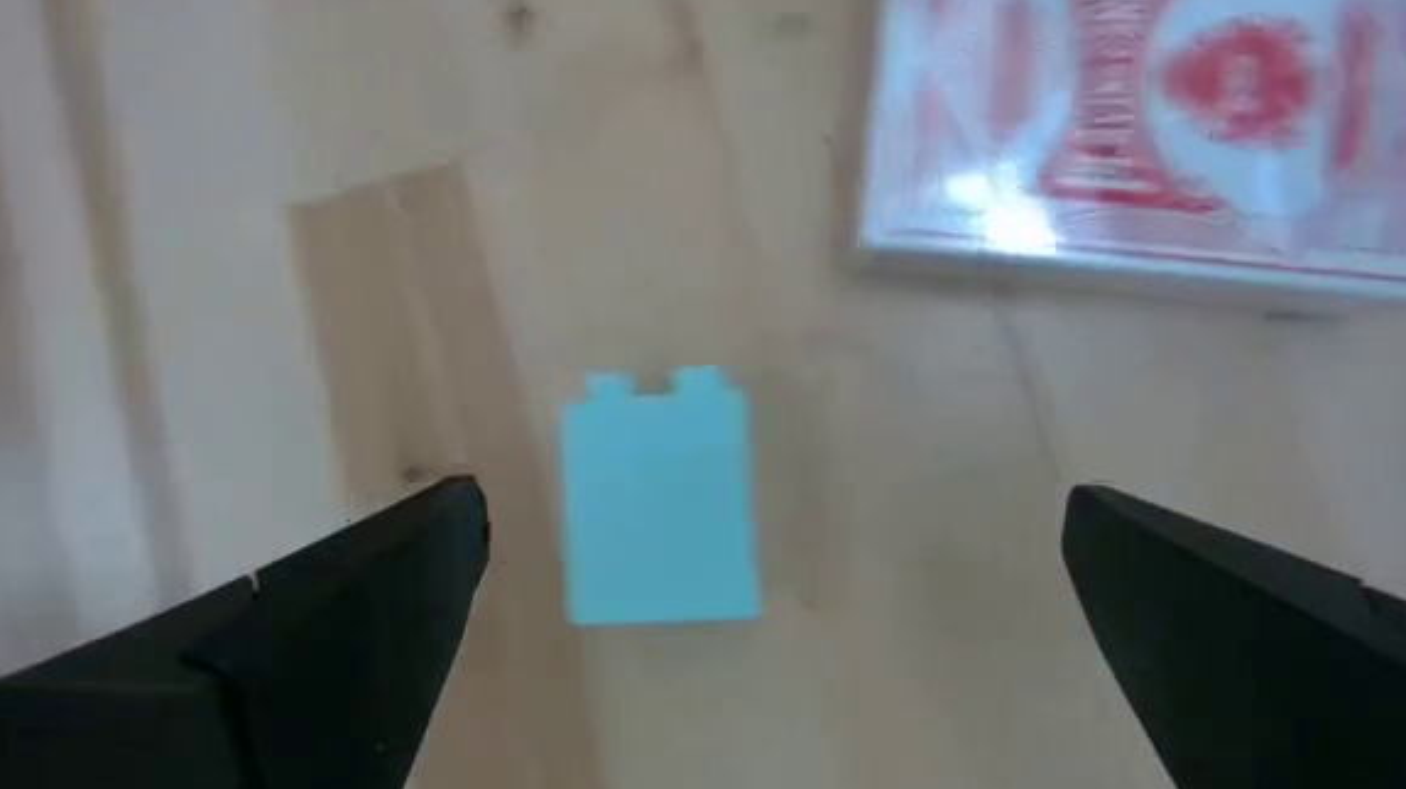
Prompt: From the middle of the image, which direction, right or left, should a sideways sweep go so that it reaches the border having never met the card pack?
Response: left

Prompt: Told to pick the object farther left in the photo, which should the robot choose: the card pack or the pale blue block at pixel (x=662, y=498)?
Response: the pale blue block

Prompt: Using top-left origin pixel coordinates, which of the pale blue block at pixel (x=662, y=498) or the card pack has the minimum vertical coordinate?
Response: the card pack

